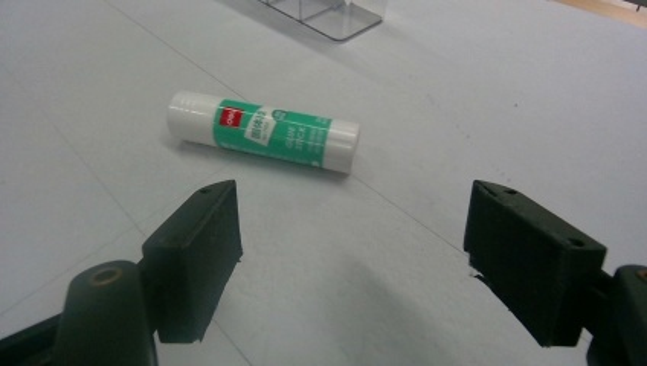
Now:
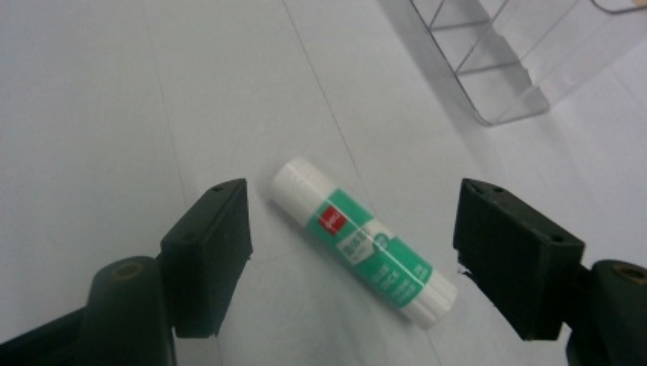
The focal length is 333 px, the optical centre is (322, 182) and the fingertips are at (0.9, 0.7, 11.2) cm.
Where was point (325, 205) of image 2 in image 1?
[219, 111]
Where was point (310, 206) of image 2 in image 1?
[207, 120]
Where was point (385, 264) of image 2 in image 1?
[290, 127]
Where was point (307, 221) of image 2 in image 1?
[212, 134]
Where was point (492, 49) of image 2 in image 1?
out of view
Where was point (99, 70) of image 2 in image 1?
out of view
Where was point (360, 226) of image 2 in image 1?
[255, 112]
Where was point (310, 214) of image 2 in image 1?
[211, 126]
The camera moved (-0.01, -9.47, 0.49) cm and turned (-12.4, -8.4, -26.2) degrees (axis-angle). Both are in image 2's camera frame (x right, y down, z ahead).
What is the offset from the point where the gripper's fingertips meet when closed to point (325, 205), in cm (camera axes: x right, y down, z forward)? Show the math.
In image 1: (219, 111)
Lens distortion: small
Corrected for the turn = (219, 111) rotated by (12.4, 8.4, 26.2) degrees = (323, 6)
Disparity in y = 6 − 205 = -199 px
Pixels from centre = 6 − 182 = -176 px
Depth = (focal length × move down − pixels from centre × move ahead) ÷ disparity = (333 × (-9.47) − (-176) × 0.49) ÷ (-199) = (-3153.51 − (-86.24)) ÷ (-199) = -3067.27 ÷ (-199) = 15.4 cm
Right of the camera = (x − centre x) × depth ÷ focal length = (325 − 322) × 15.4 ÷ 333 = 0.1 cm
Down from the camera = (y − centre y) × depth ÷ focal length = (205 − 182) × 15.4 ÷ 333 = 1.1 cm
From the fingertips = (right, down, depth) − fingertips = (0.1, 1.1, 15.4) − (0.9, 0.7, 11.2) = (-0.8, 0.4, 4.2) cm
Between the fingers? no
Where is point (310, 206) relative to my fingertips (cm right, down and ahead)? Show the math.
In image 1: (207, 120)
Lens distortion: small
Corrected for the turn = (207, 120) rotated by (12.4, 8.4, 26.2) degrees = (308, 10)
Disparity in y = 10 − 206 = -196 px
Pixels from centre = 10 − 182 = -172 px
Depth = (focal length × move down − pixels from centre × move ahead) ÷ disparity = (333 × (-9.47) − (-172) × 0.49) ÷ (-196) = (-3153.51 − (-84.28)) ÷ (-196) = -3069.23 ÷ (-196) = 15.7 cm
Right of the camera = (x − centre x) × depth ÷ focal length = (310 − 322) × 15.7 ÷ 333 = -0.6 cm
Down from the camera = (y − centre y) × depth ÷ focal length = (206 − 182) × 15.7 ÷ 333 = 1.1 cm
From the fingertips = (right, down, depth) − fingertips = (-0.6, 1.1, 15.7) − (0.9, 0.7, 11.2) = (-1.5, 0.4, 4.5) cm
Between the fingers? no
